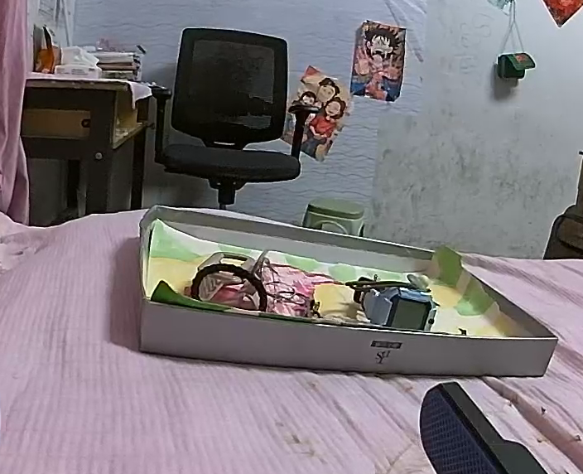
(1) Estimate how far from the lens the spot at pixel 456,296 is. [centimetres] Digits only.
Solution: 54.0
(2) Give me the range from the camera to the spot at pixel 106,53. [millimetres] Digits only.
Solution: 1694
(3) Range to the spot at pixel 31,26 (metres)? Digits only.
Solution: 1.412
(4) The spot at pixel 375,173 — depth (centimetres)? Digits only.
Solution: 241.1
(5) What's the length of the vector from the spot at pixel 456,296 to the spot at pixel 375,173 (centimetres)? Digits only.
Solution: 191.9
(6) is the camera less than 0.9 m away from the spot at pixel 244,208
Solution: No
